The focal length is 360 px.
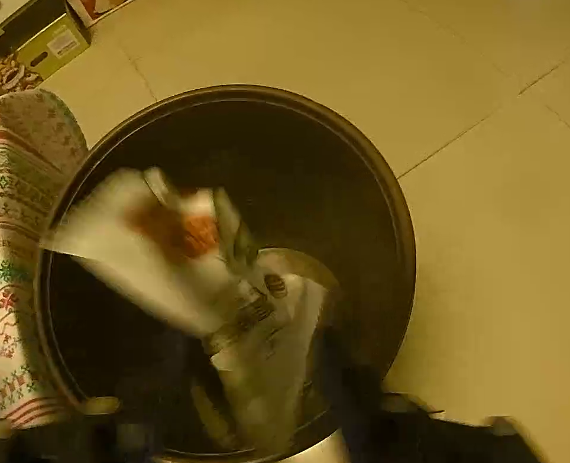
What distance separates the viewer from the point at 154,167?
11.18 inches

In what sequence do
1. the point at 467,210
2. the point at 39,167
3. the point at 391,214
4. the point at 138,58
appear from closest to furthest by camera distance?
1. the point at 391,214
2. the point at 39,167
3. the point at 467,210
4. the point at 138,58

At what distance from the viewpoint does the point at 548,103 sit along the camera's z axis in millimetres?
536

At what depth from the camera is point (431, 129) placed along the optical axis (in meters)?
0.546

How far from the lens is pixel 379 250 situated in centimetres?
22.5

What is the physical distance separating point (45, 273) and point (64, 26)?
833mm

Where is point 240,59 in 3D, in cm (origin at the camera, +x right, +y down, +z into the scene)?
(-8.1, -34.2, 66.5)

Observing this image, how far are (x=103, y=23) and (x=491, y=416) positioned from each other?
122.4 centimetres

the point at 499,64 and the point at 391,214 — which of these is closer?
the point at 391,214

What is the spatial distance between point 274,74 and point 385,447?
0.661 metres

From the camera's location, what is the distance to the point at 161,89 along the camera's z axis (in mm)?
668

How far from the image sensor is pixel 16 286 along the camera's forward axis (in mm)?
197

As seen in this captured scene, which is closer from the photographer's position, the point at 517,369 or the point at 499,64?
the point at 517,369

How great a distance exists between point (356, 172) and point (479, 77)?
53.7cm

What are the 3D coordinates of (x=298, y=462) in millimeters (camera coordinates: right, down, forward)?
(24, 287, 392)

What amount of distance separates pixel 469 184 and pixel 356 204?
1.138 feet

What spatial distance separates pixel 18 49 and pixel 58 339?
88.1 centimetres

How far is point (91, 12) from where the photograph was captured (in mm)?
810

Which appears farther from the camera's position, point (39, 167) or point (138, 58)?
point (138, 58)

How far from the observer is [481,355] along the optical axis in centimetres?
41.1

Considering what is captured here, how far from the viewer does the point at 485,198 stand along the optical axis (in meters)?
0.489

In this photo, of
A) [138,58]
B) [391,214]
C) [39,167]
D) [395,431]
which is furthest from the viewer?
[138,58]

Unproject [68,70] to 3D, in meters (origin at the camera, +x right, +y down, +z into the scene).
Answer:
(-0.556, -0.433, 0.767)
